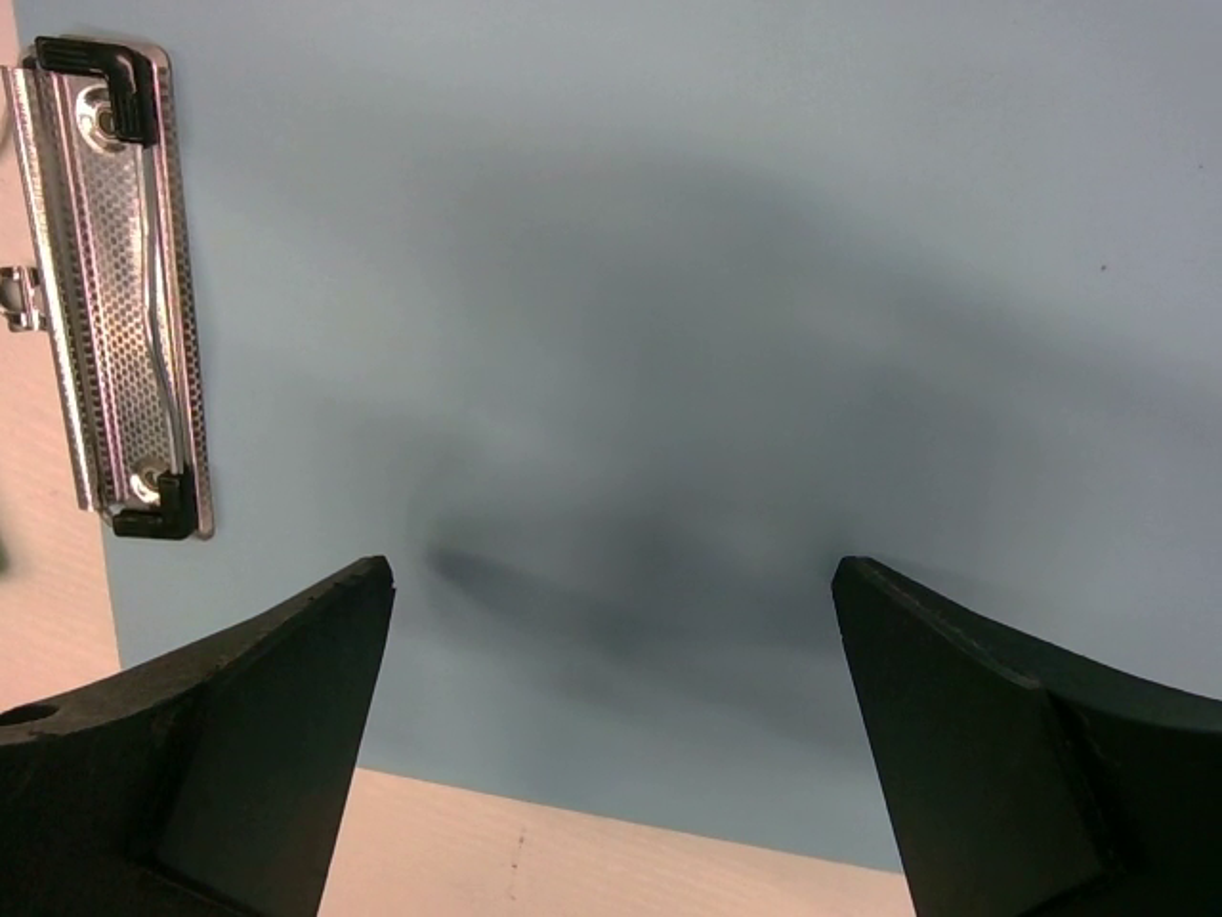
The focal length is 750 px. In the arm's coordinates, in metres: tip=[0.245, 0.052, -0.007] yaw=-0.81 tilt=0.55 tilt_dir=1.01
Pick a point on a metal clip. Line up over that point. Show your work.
Metal clip: pixel (90, 104)
Where the gripper would land: (617, 560)
Error right in the picture ≈ -0.095 m
Error up in the picture ≈ 0.089 m
Picture right, in the arm's axes = (cos(yaw), sin(yaw)) = (cos(-0.81), sin(-0.81)) = (0.689, -0.724)
Picture up, in the arm's axes = (-sin(yaw), cos(yaw)) = (0.724, 0.689)
Move = error right · picture right + error up · picture up = -0.095 · (0.689, -0.724) + 0.089 · (0.724, 0.689) = (-0.001, 0.130) m
Target = tip + move = (0.245, 0.052) + (-0.001, 0.130) = (0.244, 0.182) m
Length of the move = √((-0.001)² + 0.130²) = 0.130 m
Lined up before moving (within 0.02 m)? 0.130 ≥ 0.02, so no
